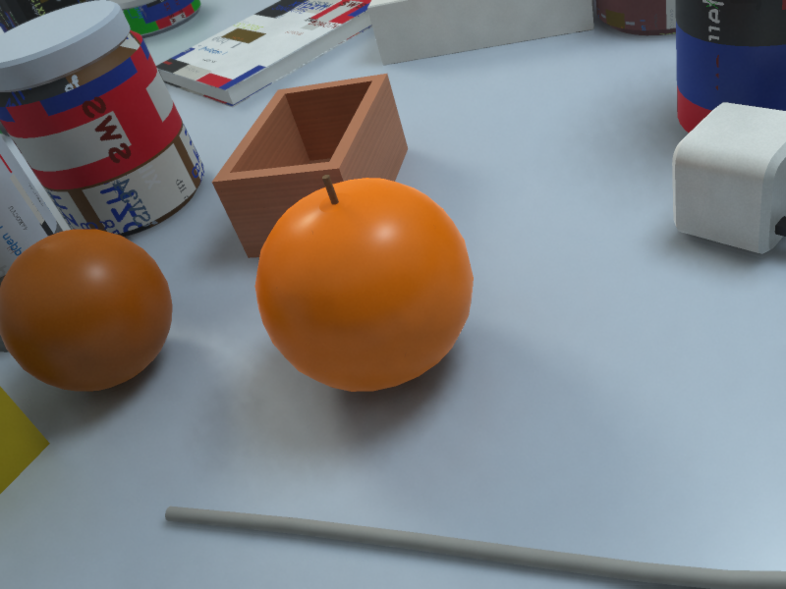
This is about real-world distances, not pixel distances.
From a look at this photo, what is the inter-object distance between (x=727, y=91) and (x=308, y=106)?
0.207m

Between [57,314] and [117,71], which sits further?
[117,71]

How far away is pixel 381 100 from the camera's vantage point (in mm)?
372

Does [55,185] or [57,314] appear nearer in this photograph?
[57,314]

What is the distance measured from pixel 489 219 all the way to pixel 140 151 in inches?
7.46

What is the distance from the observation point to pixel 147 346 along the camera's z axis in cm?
29.4

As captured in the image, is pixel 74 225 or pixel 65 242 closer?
pixel 65 242

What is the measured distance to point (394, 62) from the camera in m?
0.505

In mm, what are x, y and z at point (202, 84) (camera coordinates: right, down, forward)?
(-140, -155, 543)

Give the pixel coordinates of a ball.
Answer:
(84, 309)

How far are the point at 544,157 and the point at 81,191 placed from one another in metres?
0.242

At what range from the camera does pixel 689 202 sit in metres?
0.280

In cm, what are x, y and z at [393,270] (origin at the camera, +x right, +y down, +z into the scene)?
(0.0, -0.7, 22.9)

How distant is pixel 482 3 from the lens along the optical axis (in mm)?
467

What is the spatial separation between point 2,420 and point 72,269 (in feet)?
0.210

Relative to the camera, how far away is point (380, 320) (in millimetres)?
230

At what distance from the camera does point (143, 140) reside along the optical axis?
389 millimetres

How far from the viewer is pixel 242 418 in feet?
0.923
